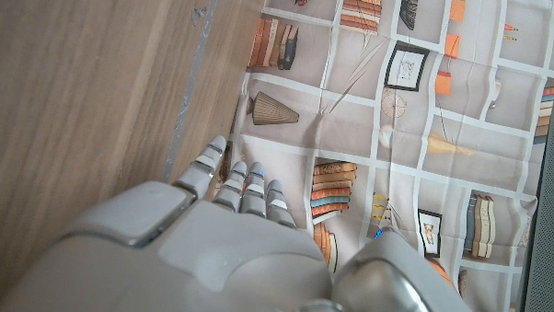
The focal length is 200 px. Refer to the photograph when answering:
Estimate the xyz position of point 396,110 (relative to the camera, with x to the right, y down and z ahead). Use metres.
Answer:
(0.312, -0.108, 0.547)

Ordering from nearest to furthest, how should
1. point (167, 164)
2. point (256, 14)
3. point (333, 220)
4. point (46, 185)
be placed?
point (46, 185) < point (167, 164) < point (256, 14) < point (333, 220)

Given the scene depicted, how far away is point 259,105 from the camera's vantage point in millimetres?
511

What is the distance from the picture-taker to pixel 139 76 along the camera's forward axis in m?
0.15

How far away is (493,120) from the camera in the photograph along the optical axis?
0.57 metres

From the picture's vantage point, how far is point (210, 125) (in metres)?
0.34

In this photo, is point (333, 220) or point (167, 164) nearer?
point (167, 164)

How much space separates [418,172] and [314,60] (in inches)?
15.05

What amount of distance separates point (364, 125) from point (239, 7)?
37.5 centimetres

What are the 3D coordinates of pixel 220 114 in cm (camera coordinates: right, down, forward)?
(-10.5, -7.1, 38.3)

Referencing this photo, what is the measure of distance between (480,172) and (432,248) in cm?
23.9

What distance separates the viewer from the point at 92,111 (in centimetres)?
12.0

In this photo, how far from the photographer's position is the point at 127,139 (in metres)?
0.15

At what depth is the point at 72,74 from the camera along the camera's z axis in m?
0.10

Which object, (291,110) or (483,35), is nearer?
(291,110)

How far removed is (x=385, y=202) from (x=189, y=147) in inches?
18.40

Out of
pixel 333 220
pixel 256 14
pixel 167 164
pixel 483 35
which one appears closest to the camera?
pixel 167 164

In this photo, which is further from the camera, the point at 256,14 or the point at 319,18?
the point at 319,18

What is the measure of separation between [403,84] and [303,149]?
0.32 meters

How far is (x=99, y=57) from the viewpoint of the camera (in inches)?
4.62

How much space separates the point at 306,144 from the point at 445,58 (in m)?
0.44

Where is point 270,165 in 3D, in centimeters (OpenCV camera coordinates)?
(-1.7, 2.2, 50.8)

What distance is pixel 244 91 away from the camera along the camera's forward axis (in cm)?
50.9
